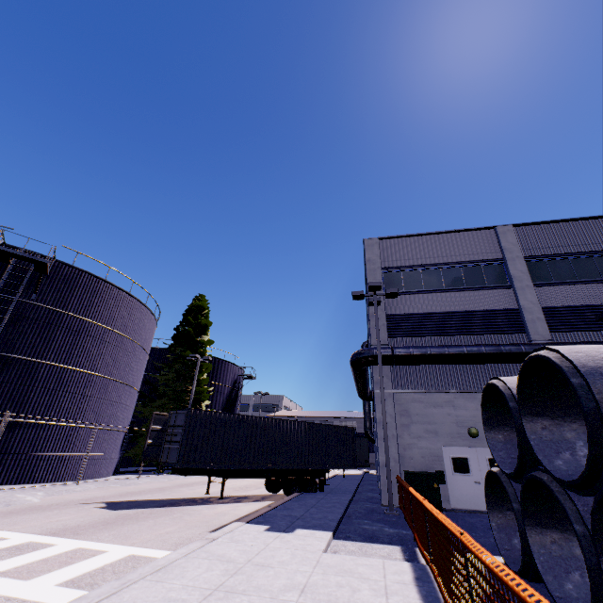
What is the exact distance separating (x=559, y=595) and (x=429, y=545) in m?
1.91

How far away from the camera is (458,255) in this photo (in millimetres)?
18641

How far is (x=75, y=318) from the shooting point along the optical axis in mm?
18953

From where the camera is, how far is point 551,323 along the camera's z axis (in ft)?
51.8

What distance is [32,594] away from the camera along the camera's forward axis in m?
4.71

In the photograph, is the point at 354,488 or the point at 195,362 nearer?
the point at 354,488

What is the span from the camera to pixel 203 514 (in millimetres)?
10906

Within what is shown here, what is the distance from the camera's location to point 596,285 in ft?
53.1

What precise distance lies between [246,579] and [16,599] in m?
3.42

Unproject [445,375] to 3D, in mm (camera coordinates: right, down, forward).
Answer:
(7502, 3862, 15742)

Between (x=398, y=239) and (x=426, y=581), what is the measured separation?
17886 mm

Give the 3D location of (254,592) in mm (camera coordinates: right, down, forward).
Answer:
(-695, 4335, 4496)

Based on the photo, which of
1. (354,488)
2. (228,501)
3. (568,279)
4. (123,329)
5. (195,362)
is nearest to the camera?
(228,501)

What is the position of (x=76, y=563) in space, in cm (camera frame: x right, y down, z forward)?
(-447, 522, 599)

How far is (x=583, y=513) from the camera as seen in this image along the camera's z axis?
417 centimetres

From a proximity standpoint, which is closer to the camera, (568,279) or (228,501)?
(228,501)

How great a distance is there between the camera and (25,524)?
8.66 meters

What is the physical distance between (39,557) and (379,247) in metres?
19.4

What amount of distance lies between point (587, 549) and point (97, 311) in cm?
2393

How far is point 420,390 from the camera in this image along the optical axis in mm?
15422

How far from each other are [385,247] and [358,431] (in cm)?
4795

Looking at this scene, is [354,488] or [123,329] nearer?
[354,488]

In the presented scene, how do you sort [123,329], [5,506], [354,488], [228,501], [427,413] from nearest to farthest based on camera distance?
1. [5,506]
2. [228,501]
3. [427,413]
4. [354,488]
5. [123,329]
